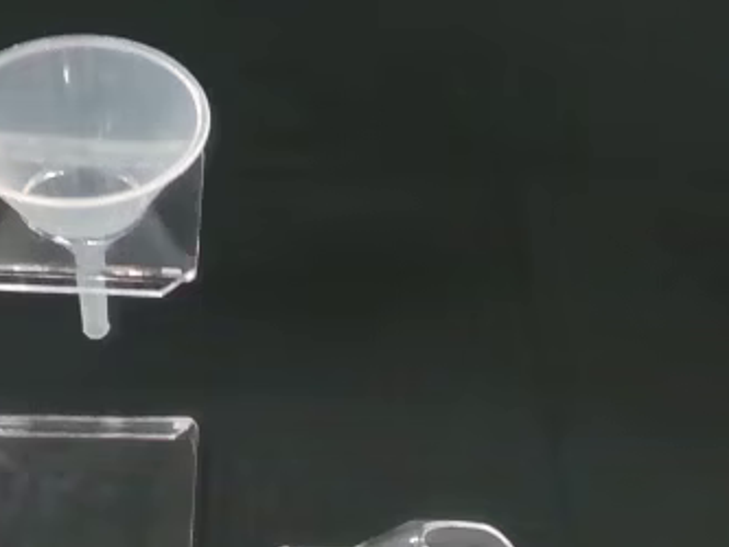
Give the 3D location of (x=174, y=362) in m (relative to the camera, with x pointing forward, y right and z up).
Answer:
(0.663, -0.094, -0.044)

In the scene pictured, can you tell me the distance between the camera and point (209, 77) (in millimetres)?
848

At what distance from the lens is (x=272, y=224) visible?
2.452 ft

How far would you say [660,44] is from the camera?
92.1cm

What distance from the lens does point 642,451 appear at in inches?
25.56

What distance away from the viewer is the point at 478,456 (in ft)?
2.09

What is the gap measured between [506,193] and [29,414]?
30.8 centimetres

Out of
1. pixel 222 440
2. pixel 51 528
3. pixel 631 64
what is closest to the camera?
pixel 51 528

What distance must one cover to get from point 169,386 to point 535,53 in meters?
0.38

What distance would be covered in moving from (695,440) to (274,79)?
0.35 m

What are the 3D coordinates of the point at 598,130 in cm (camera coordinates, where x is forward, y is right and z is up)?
(84.1, 14.7, 9.0)

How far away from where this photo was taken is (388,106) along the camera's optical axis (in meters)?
0.84

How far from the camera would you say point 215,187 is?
76.7cm

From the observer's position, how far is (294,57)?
872mm

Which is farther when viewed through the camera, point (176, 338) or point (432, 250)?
point (432, 250)

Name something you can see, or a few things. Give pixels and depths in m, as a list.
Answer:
- funnel (73, 138): 0.480 m

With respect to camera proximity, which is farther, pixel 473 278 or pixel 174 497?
pixel 473 278

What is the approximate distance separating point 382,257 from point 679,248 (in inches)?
6.69
